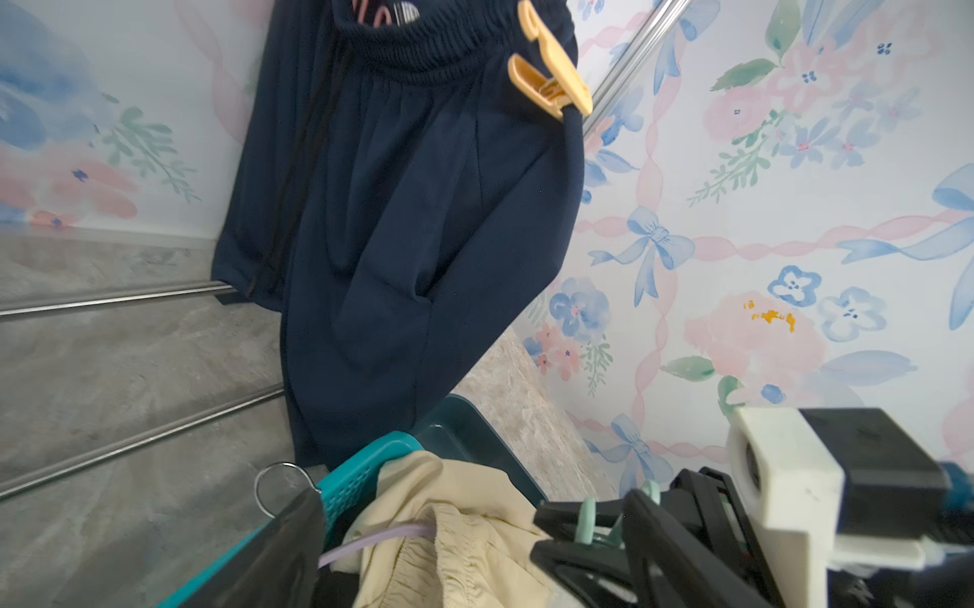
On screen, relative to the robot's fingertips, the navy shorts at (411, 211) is higher.
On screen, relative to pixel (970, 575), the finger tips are higher.
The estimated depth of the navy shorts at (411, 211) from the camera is 25 cm.
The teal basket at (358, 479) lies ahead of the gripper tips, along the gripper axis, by 18 cm.
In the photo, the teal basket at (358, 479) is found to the left of the gripper.
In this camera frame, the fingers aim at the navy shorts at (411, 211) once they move up.
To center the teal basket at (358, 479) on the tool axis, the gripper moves 12 cm to the left and 22 cm down.
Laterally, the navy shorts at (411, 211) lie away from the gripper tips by 5 cm to the left.
